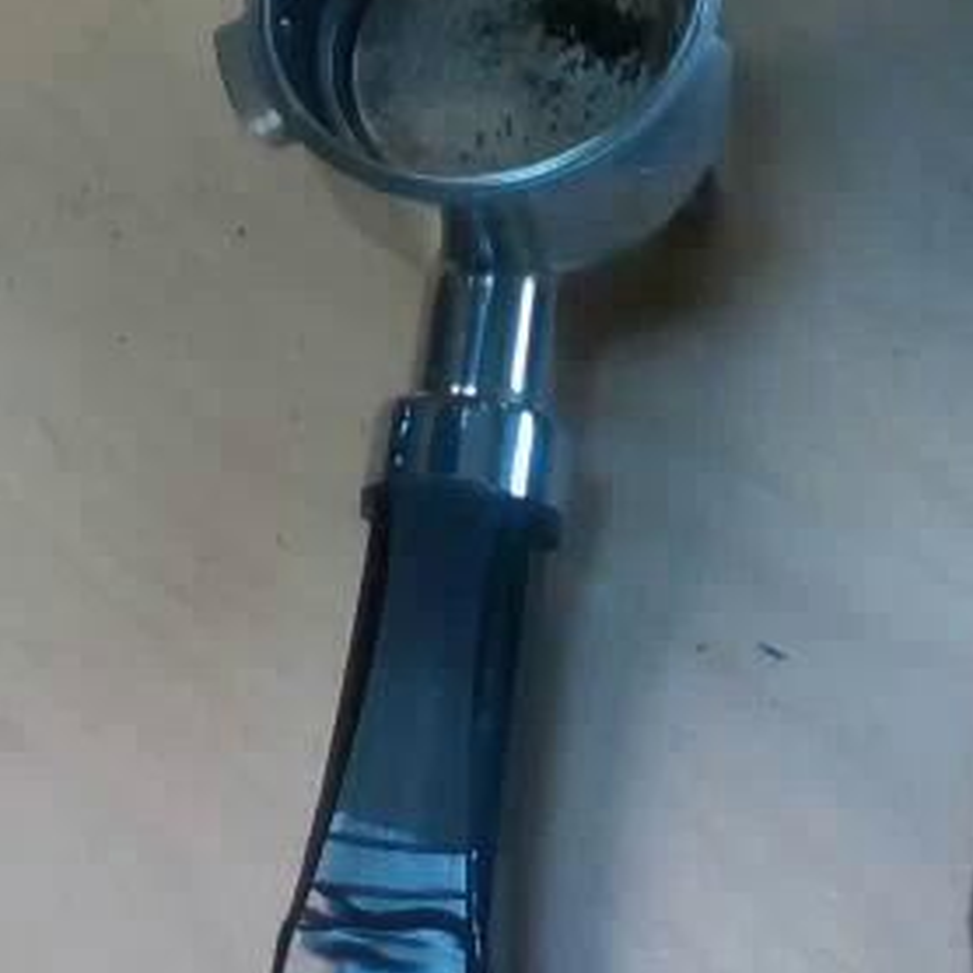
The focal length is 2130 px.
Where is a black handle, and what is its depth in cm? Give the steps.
Position in the image: (383, 936)
Edge pixels: (327, 774), (499, 803)
Size in the image = sqrt((499 - 327)^2 + (803 - 774)^2) = 174 px
Actual size: about 2.1 cm
Depth = focal length * actual size / size in the image = 2130 * 2.1 / 174 = 25.7 cm
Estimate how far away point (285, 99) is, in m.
0.259
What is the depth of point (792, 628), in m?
0.284
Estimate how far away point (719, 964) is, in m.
0.266
